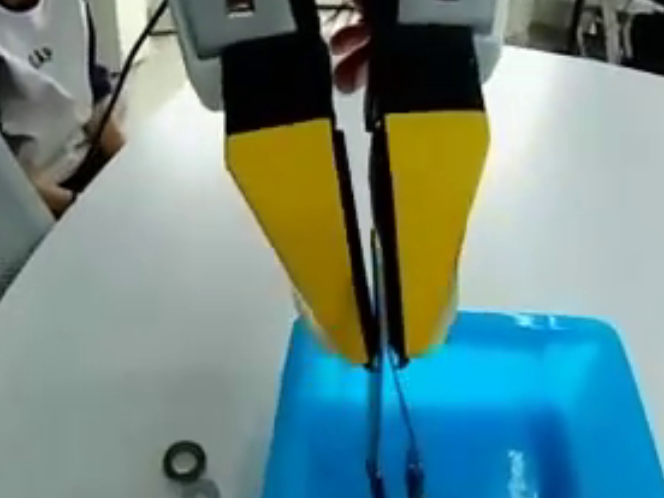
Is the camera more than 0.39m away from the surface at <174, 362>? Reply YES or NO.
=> NO
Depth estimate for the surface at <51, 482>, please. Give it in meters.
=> I'd estimate 0.181m.
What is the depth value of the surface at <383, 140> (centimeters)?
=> 9.5cm.
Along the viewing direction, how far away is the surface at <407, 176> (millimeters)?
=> Its depth is about 93mm.
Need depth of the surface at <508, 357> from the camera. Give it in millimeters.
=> The camera is 185mm from the surface at <508, 357>.
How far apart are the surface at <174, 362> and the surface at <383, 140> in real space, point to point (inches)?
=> Roughly 7.1in in a straight line.
